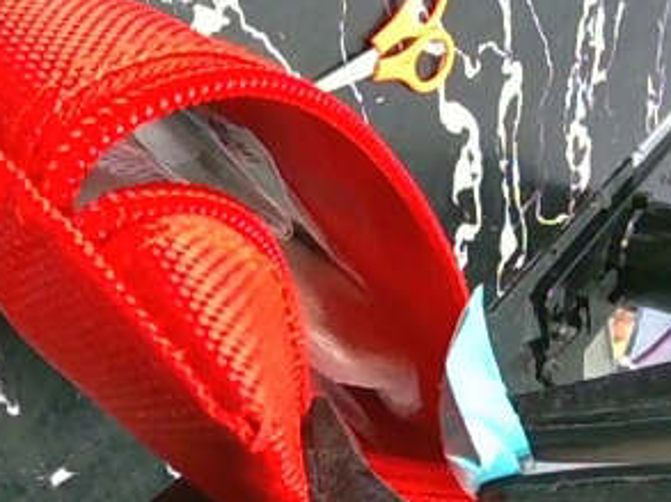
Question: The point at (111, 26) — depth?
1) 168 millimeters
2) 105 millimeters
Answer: 2

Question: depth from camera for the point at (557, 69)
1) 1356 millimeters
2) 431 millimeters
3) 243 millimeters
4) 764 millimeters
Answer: 2

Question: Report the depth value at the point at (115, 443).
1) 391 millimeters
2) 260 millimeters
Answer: 2

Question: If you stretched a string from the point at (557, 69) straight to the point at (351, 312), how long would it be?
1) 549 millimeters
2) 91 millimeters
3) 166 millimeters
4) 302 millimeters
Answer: 4

